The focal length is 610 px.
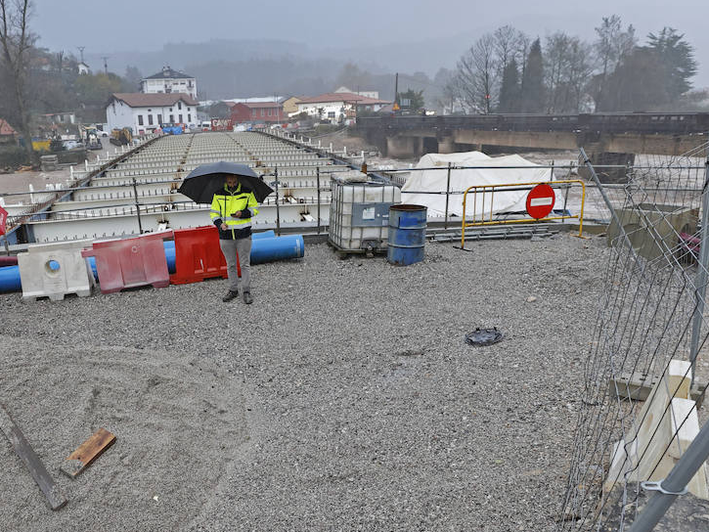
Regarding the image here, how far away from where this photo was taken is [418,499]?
4657 millimetres

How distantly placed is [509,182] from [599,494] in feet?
69.0

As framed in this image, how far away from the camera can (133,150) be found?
114ft

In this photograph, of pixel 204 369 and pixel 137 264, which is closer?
pixel 204 369

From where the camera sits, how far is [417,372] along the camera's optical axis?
23.3 ft

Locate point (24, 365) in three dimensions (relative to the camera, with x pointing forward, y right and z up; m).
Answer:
(5.70, -3.37, -1.00)

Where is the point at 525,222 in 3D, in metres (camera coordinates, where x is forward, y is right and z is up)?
(15.44, 3.92, 0.94)

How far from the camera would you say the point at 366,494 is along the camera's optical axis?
4.72 meters

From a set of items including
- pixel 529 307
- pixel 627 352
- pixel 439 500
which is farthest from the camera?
pixel 529 307

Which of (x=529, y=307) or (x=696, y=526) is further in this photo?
(x=529, y=307)

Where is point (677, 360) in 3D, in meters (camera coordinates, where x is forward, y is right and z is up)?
(6.29, 3.03, -0.95)

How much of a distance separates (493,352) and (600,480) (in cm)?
313

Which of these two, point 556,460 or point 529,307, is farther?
point 529,307

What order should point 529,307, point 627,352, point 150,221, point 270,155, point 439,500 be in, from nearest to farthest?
point 439,500
point 627,352
point 529,307
point 150,221
point 270,155

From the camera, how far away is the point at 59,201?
15.5 meters

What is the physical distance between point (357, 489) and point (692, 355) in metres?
2.49

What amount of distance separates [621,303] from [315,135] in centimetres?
7435

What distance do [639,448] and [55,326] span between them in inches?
304

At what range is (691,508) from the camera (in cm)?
348

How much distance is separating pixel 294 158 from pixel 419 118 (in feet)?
122

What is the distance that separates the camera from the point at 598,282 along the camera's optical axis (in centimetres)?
1059

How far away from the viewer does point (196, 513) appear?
447 cm

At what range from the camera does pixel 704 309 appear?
3586mm
